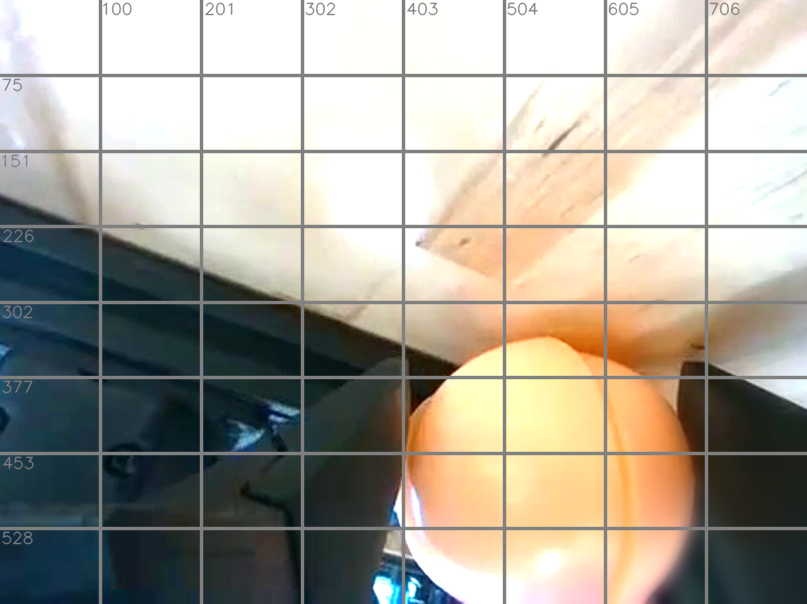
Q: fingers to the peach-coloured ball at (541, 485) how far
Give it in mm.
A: 20 mm
